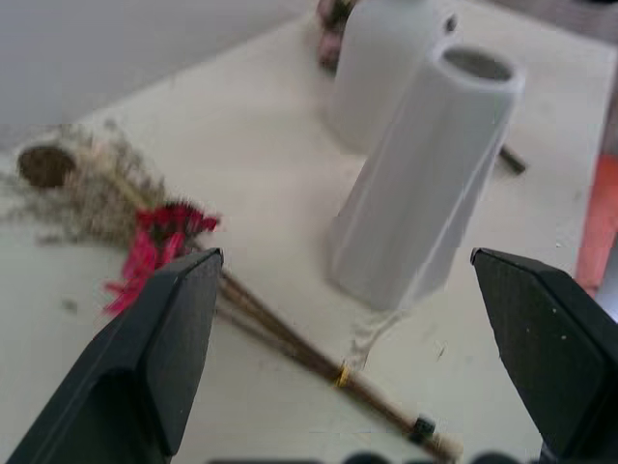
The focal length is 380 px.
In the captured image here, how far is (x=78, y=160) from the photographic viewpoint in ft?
0.821

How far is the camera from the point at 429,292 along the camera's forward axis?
236mm

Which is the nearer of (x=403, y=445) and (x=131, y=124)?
(x=403, y=445)

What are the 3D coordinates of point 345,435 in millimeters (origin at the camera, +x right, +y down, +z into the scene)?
(18, 103, 193)

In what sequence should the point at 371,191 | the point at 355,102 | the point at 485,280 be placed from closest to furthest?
the point at 485,280
the point at 371,191
the point at 355,102

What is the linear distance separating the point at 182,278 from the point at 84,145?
27.3cm

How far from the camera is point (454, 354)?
0.227 meters

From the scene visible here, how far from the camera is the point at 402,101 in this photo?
0.165 metres

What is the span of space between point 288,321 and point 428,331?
87mm

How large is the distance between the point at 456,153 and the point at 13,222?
0.267 m

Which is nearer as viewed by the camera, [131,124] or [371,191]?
[371,191]

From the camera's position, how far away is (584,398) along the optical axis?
2.43 inches

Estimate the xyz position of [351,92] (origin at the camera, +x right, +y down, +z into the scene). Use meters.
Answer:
(0.033, -0.114, 0.299)

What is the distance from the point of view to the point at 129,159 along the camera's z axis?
0.951 ft

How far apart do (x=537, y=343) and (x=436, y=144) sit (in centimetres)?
10.2

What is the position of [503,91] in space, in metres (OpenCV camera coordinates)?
(0.075, -0.056, 0.145)

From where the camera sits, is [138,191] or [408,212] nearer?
[408,212]

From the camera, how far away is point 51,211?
0.248m

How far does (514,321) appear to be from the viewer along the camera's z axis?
0.084 metres

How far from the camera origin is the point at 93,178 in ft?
0.795

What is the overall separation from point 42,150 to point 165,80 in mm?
190

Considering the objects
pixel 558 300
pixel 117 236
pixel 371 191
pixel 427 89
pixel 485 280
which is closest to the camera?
pixel 558 300

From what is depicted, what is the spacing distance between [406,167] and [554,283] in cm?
10.5
